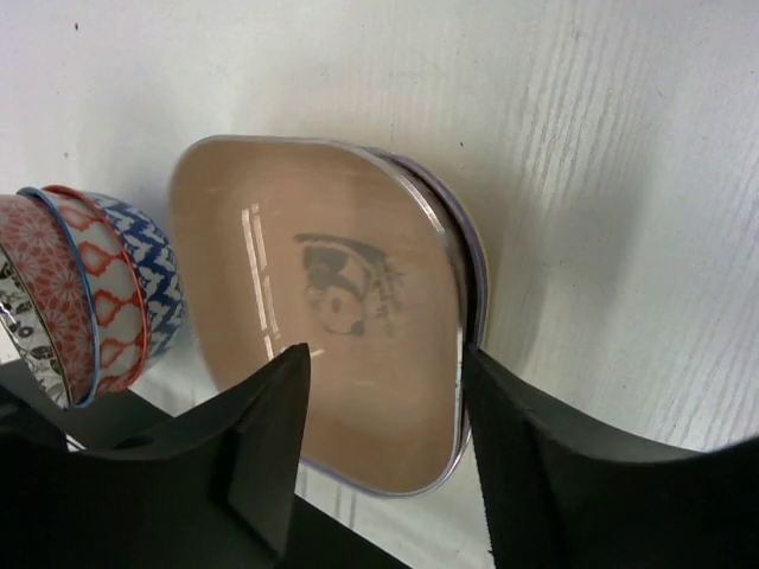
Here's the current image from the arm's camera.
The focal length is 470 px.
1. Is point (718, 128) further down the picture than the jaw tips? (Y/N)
N.
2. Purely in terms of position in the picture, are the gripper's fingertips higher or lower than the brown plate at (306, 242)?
The gripper's fingertips are lower in the picture.
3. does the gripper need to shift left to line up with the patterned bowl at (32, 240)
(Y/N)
Y
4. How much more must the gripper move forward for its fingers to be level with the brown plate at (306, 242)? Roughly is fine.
Something like 7 centimeters.
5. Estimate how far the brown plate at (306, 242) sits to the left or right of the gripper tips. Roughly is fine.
For the brown plate at (306, 242): 4 centimeters to the left.
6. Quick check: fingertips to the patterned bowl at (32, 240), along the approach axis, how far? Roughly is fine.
Around 6 centimeters to go.
